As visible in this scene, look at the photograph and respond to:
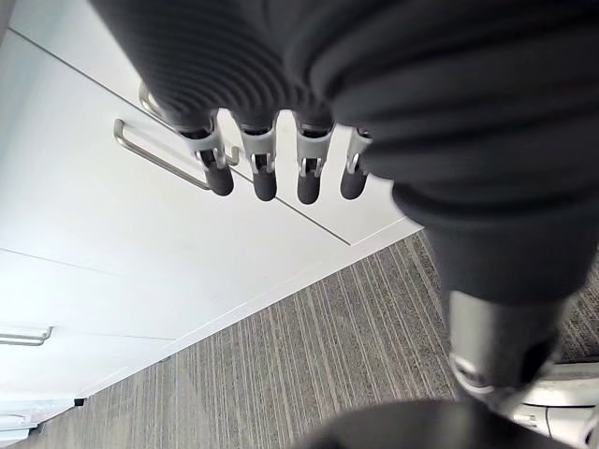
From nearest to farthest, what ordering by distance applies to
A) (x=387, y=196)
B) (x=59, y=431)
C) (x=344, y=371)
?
(x=387, y=196) < (x=344, y=371) < (x=59, y=431)

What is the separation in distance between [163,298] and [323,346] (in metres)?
0.427

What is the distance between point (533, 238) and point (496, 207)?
0.013 m

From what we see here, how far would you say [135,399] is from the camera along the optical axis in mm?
1210

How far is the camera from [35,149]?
31.2 cm

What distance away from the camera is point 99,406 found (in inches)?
54.70

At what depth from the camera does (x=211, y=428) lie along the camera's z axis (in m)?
0.900

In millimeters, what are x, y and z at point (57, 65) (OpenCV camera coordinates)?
(-226, -151, 252)

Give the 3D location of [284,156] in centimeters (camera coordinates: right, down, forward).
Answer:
(-3.6, -11.1, 40.7)

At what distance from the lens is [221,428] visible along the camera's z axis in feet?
2.880

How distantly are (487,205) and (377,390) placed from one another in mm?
678

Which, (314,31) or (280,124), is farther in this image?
(280,124)

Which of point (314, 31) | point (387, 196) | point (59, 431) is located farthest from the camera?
point (59, 431)

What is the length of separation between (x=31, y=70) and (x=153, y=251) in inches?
13.35

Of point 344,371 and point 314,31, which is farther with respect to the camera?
point 344,371

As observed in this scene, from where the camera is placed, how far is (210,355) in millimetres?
1004

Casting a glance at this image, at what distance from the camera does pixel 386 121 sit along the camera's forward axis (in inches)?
2.50

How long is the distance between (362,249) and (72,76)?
61.4 cm

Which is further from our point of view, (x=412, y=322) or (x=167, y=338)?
(x=167, y=338)

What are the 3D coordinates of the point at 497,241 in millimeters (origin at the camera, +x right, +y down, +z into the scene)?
(46, 2, 70)

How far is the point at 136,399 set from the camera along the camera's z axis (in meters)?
1.210

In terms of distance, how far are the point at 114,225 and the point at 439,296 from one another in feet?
2.056

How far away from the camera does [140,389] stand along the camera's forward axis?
3.957ft
